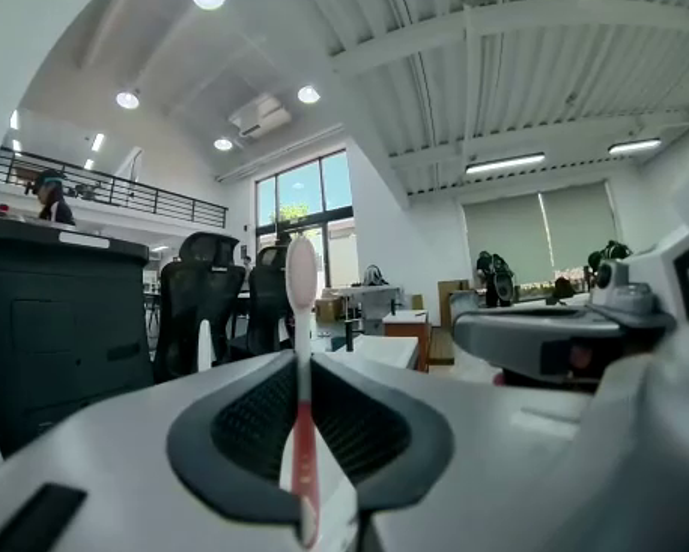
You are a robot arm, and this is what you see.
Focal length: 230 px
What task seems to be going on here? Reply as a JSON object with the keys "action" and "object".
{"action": "hold in gripper", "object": "toothbrush"}

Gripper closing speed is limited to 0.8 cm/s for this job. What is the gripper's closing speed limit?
0.8 cm/s

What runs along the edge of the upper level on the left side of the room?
A black metal railing

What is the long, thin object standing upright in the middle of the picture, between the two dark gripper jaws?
A toothbrush

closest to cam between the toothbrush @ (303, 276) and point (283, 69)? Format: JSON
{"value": "toothbrush @ (303, 276)"}

